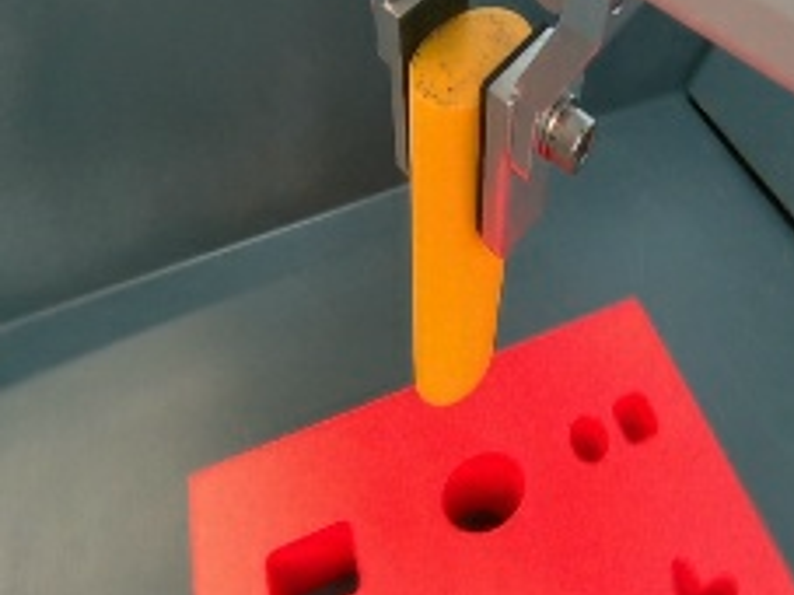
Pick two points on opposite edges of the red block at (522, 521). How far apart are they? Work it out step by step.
Real size ~ 23.8 cm
Endpoints: (194, 521), (757, 521)
Apparent size = 757 - 194 = 563 px
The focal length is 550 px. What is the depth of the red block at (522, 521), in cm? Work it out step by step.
Distance = focal length * real size / apparent size = 550 * 23.8 / 563 = 23.3 cm
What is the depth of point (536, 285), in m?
0.35
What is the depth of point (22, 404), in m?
0.30
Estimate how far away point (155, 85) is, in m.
0.31
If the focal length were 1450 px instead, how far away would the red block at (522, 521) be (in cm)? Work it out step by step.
Distance = focal length * real size / apparent size = 1450 * 23.8 / 563 = 61.3 cm
